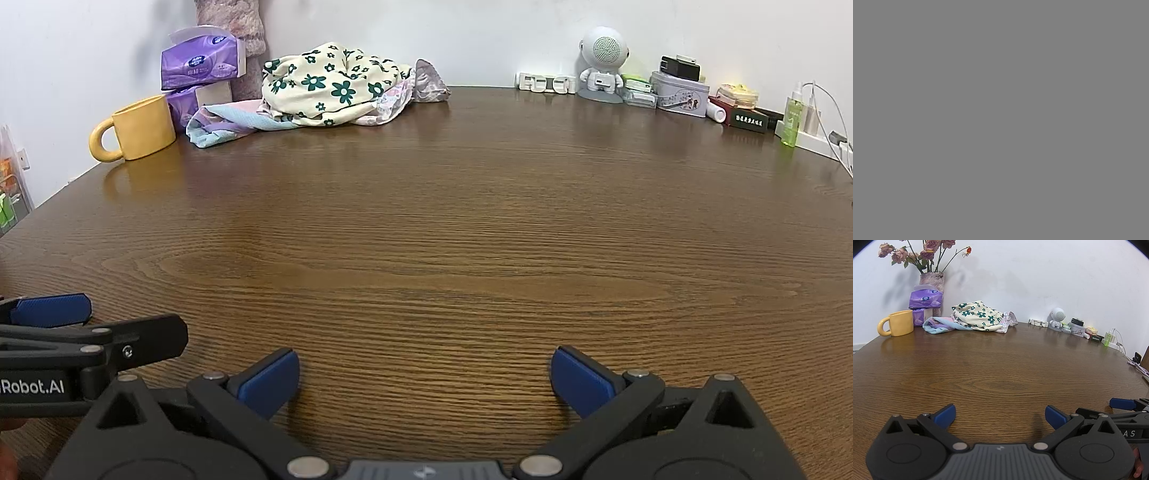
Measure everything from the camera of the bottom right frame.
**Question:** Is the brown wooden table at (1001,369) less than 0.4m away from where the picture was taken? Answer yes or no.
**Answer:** Yes

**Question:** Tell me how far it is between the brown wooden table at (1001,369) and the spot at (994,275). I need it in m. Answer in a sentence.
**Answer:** The actual distance between the brown wooden table at (1001,369) and the spot at (994,275) is close to 0.59m.

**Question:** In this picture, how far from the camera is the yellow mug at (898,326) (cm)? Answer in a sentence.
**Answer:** The yellow mug at (898,326) is at a depth of 34cm.

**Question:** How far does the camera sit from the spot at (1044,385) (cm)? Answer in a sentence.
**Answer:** The spot at (1044,385) has a depth from the camera of 23cm.

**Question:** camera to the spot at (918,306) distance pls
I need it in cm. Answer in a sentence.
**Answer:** The z-distance from the camera to the spot at (918,306) is 41cm.

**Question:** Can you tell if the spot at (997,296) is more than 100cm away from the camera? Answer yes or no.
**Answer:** No

